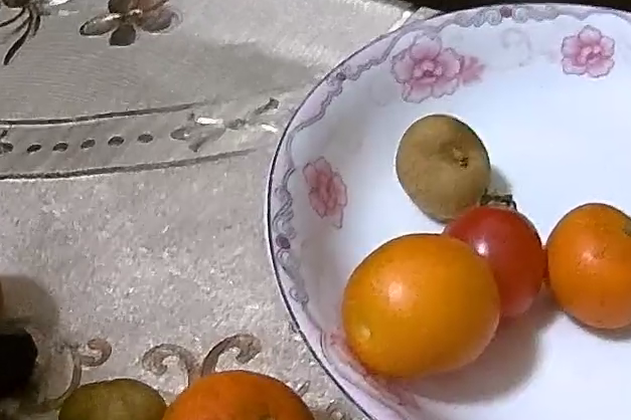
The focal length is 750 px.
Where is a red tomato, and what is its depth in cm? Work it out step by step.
Location: (501, 234)
Endpoints: (475, 206), (534, 298)
Span in pixels = √((534 - 475)² + (298 - 206)²) = 109 px
Actual span ≈ 2.6 cm
Depth = focal length × actual span / span in pixels = 750 × 2.6 / 109 = 17.9 cm
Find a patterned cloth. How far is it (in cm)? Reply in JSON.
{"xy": [88, 102], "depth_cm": 26.9}
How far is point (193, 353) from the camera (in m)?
0.197
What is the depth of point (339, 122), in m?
0.208
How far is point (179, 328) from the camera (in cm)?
20.2
